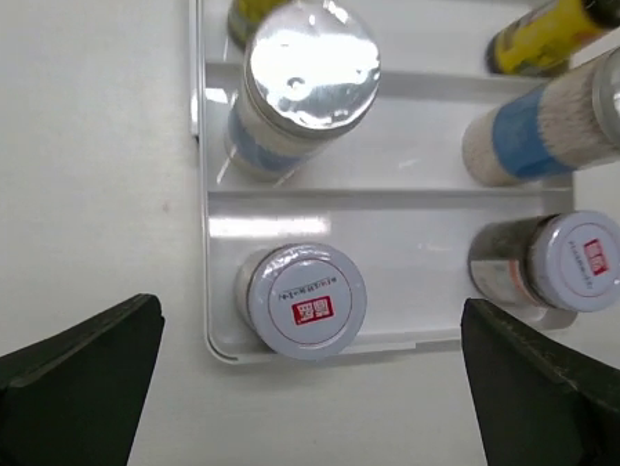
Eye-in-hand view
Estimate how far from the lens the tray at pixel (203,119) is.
Around 33.3cm.
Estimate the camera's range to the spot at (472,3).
It's 41.9cm away.
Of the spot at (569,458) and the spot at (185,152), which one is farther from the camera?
Probably the spot at (185,152).
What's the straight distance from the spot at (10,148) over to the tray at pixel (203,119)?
Approximately 12.8cm.
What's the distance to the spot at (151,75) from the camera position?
Its depth is about 37.2cm.
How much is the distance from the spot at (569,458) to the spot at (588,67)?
They're about 26.7cm apart.
